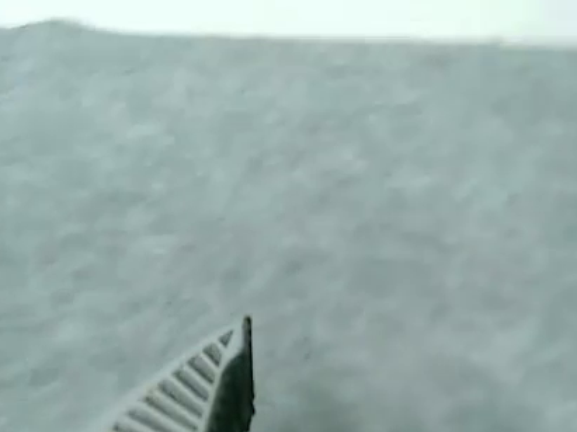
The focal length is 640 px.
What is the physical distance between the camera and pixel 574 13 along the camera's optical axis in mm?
347

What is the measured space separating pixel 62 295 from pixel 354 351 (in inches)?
3.93

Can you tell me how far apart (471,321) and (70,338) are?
0.134m

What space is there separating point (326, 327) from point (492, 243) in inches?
2.99

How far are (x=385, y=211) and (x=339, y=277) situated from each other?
0.036 meters

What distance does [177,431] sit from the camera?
94 mm

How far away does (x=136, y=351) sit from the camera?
0.671ft

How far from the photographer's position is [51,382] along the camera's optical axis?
0.651 feet

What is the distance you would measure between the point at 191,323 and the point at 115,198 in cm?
6.5

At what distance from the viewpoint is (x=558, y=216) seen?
25.1 cm

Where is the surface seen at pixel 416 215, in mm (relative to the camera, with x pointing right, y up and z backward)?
(49, 0, -242)

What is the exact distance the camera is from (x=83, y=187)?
248 mm

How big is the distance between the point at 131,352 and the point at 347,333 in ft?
0.230

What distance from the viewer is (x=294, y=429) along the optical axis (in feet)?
0.623

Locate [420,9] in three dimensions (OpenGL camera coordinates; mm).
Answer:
(70, 110, -339)

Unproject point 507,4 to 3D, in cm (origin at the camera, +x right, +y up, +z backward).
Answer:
(11.8, 11.4, -34.3)

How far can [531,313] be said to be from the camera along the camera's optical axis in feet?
0.737

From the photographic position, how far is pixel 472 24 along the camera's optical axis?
341 millimetres
